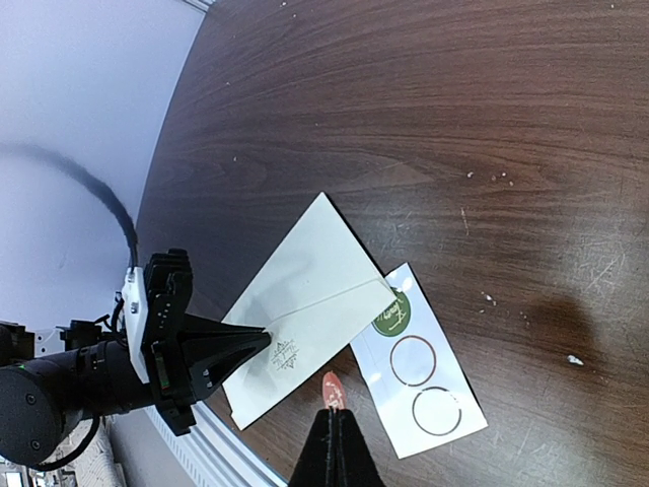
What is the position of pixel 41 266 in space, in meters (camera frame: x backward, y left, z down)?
(-0.537, 0.597, 0.051)

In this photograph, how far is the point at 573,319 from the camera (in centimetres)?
14.4

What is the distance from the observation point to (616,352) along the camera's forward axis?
0.408ft

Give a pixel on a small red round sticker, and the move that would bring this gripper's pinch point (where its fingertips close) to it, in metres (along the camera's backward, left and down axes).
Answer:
[332,391], offset (-0.019, 0.001, -0.003)

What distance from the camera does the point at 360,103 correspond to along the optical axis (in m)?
0.270

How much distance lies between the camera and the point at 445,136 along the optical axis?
0.213 metres

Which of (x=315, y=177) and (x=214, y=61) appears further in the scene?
(x=214, y=61)

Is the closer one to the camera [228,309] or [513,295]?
[513,295]

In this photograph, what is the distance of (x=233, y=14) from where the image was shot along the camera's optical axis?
521 millimetres

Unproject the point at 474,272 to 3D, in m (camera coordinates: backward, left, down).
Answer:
(-0.187, -0.084, 0.018)

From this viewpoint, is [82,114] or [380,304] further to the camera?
[82,114]

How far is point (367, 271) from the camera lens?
23.8 cm

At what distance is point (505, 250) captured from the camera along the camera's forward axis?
17.7cm

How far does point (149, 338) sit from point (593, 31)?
1.168ft

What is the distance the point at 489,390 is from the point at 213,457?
324 millimetres

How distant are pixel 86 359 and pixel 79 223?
534mm

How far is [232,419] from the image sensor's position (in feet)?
1.042

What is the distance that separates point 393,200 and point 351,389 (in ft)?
0.448
